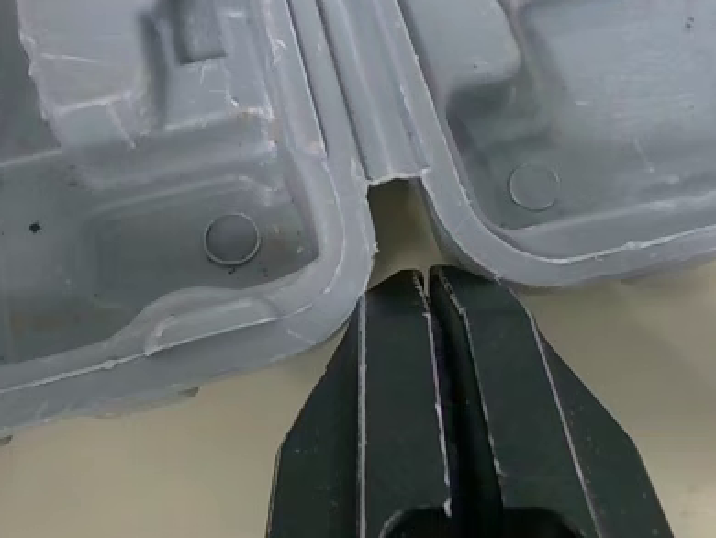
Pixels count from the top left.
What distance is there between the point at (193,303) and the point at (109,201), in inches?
~1.2 inches.
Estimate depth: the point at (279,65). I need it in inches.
~3.8 inches.
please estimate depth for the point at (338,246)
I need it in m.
~0.087 meters.
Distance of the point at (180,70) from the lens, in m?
~0.104 meters.
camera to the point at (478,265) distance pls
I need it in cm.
~8.9 centimeters.
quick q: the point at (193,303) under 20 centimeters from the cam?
Yes.
